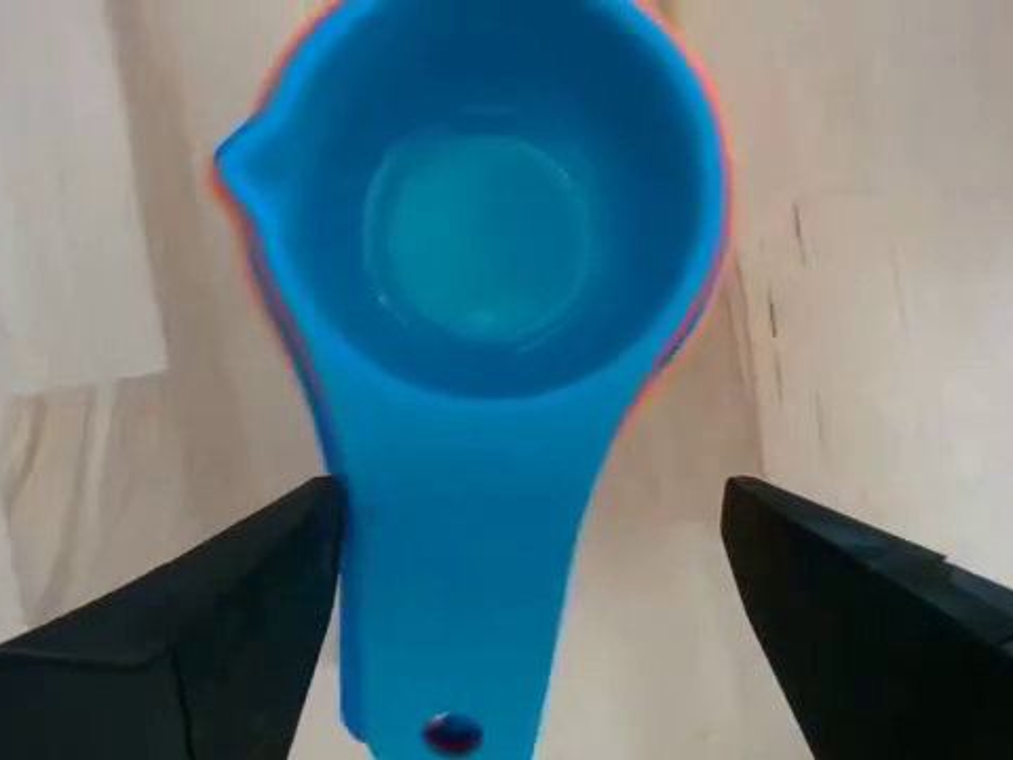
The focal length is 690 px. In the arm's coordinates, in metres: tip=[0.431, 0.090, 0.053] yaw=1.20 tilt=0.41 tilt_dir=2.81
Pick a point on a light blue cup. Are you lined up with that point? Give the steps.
Light blue cup: pixel (471, 167)
Spot straight below the gripper: (542, 502)
Offset right in the picture ≈ -0.012 m
Offset up in the picture ≈ 0.061 m
Picture right, in the arm's axes = (cos(yaw), sin(yaw)) = (cos(1.20), sin(1.20)) = (0.362, 0.932)
Picture up, in the arm's axes = (-sin(yaw), cos(yaw)) = (-0.932, 0.362)
Move = offset right × picture right + offset up × picture up = -0.012 × (0.362, 0.932) + 0.061 × (-0.932, 0.362) = (-0.061, 0.011) m
Target = tip + move = (0.431, 0.090) + (-0.061, 0.011) = (0.370, 0.101) m
Distance to move = √((-0.061)² + 0.011²) = 0.062 m
Lined up (within 0.02 m)? 0.062 ≥ 0.02, so no
